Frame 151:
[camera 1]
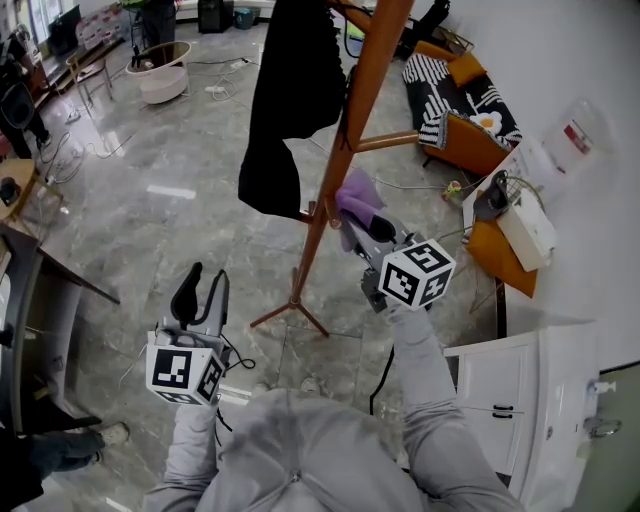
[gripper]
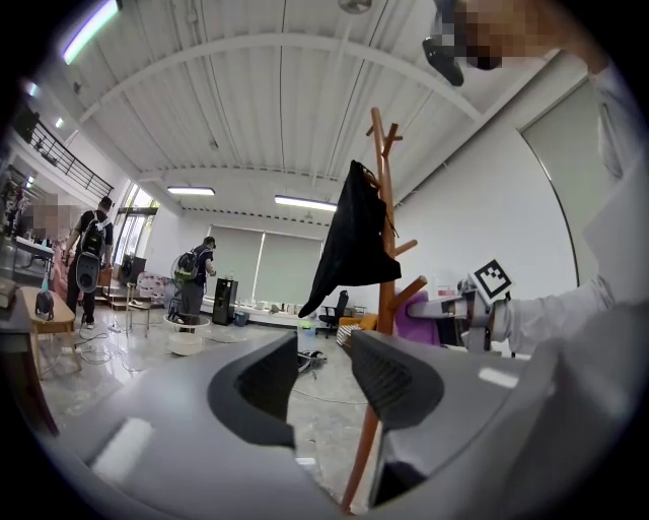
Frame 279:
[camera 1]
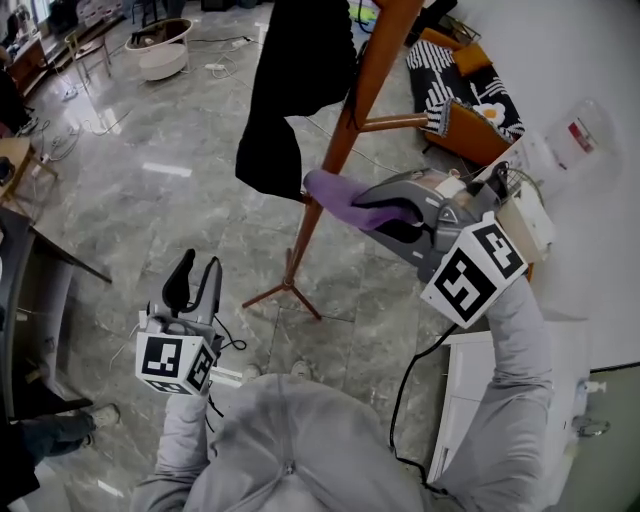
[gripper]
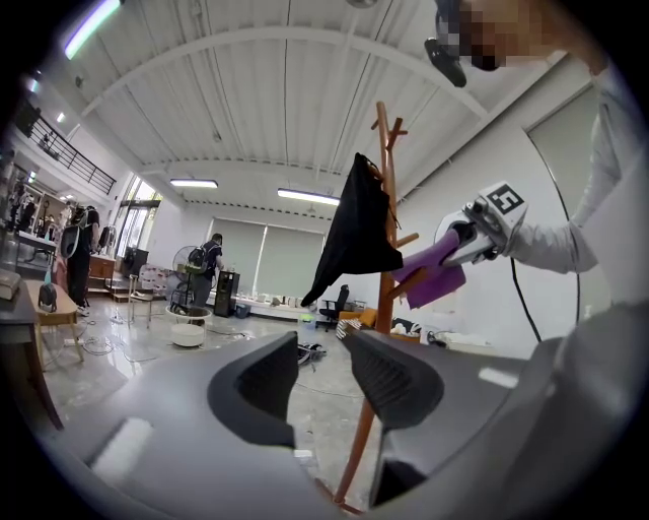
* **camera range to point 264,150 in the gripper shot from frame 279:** 1.9 m
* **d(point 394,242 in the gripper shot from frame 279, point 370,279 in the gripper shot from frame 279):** 3.3 m
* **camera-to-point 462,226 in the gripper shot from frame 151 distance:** 1.3 m
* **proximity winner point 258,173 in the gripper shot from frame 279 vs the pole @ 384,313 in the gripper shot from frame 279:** the pole @ 384,313 in the gripper shot from frame 279
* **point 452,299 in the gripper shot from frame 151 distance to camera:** 0.2 m
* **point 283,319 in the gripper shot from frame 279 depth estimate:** 3.7 m
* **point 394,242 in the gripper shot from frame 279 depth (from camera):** 0.3 m
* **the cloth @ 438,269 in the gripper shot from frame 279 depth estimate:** 0.2 m
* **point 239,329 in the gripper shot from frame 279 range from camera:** 2.4 m
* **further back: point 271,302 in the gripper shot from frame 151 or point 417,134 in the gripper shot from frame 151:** point 271,302 in the gripper shot from frame 151
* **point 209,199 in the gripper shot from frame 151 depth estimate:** 3.1 m
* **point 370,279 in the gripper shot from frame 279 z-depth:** 3.4 m
